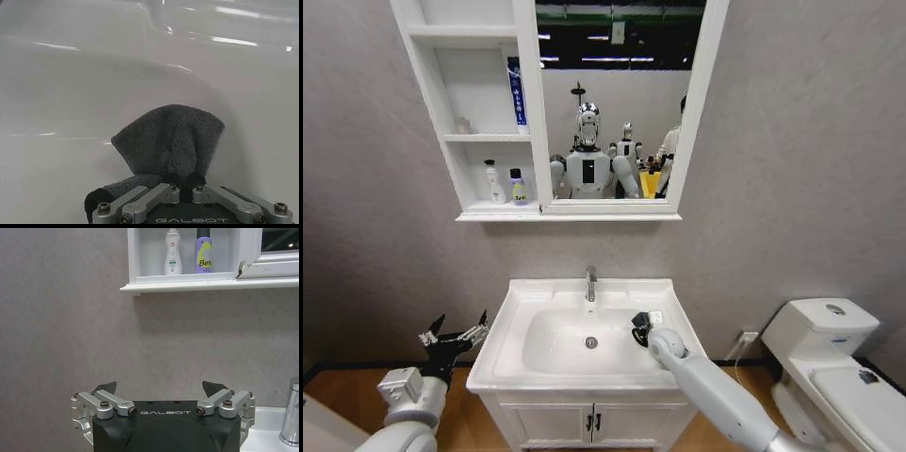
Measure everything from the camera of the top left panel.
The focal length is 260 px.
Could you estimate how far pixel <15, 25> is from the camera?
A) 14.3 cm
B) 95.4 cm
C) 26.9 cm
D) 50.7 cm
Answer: C
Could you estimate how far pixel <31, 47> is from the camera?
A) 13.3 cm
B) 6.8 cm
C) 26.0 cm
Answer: C
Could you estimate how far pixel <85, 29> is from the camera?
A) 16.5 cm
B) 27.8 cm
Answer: B
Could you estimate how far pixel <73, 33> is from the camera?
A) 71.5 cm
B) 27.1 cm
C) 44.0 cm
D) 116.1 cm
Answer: B
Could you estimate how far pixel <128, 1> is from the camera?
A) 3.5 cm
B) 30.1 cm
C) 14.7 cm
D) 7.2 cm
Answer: B
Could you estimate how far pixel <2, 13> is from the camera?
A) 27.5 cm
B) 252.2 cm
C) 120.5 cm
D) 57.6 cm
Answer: A
